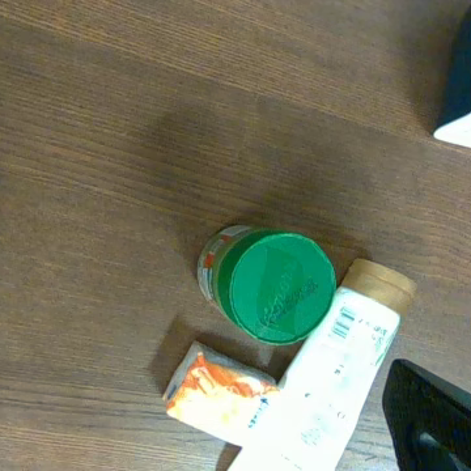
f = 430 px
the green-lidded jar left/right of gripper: right
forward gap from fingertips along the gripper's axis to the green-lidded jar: 0.138 m
